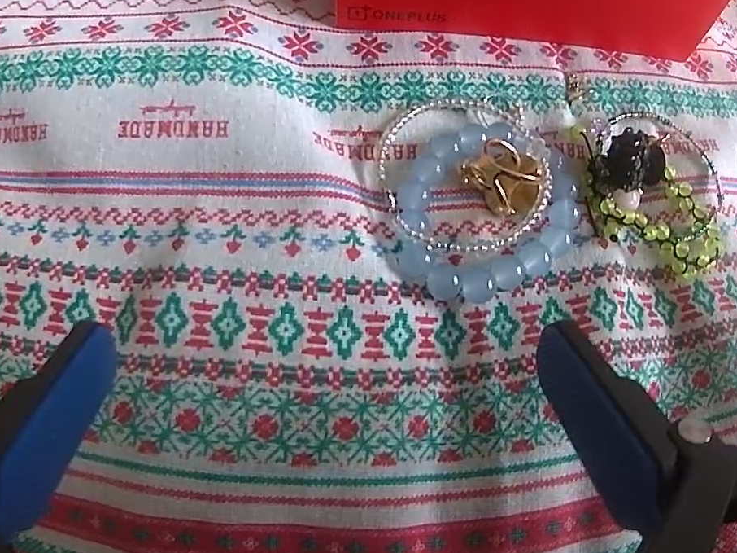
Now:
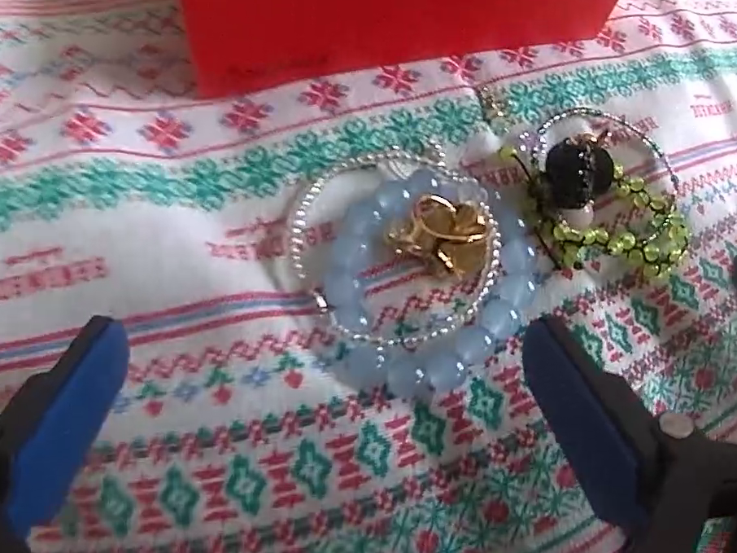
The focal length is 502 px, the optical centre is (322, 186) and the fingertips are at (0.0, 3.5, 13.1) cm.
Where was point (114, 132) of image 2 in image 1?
[258, 33]
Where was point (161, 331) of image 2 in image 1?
[257, 189]
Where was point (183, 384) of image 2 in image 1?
[263, 233]
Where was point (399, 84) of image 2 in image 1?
[501, 53]
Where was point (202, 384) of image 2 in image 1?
[278, 237]
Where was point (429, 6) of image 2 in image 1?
out of view
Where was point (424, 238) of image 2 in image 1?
[487, 168]
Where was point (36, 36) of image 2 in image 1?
out of view
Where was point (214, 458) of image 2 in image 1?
[267, 300]
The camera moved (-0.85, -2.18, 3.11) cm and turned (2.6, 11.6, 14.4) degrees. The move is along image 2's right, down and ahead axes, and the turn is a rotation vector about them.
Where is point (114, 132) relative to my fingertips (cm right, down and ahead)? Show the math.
In image 1: (258, 33)
Lens distortion: small
With the camera's turn undone = (258, 33) rotated by (-2.6, -11.6, -14.4) degrees = (117, 84)
Parallax in y = 84 - 132 = -48 px
Pixels from centre = 84 - 186 = -102 px
Depth = (focal length * move down - pixels from centre * move ahead) / parallax = (502 * (-2.18) - (-102) * 3.11) / (-48) = (-1094.36 - (-317.22)) / (-48) = -777.14 / (-48) = 16.2 cm
Right of the camera ≈ -7.1 cm
Down from the camera ≈ -1.9 cm
Offset = (right, down, depth) - fingertips = (-7.1, -1.9, 16.2) - (0.0, 3.5, 13.1) = (-7.1, -5.4, 3.1) cm
Between the fingers? no
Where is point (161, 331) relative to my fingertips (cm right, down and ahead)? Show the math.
In image 1: (257, 189)
Lens distortion: too large to triangulate
Estimated depth ≈ 13.0 cm
Right of the camera ≈ -4.5 cm
Down from the camera ≈ 4.0 cm
Offset = (right, down, depth) - fingertips = (-4.5, 4.0, 13.0) - (0.0, 3.5, 13.1) = (-4.5, 0.5, -0.1) cm
Between the fingers? maybe
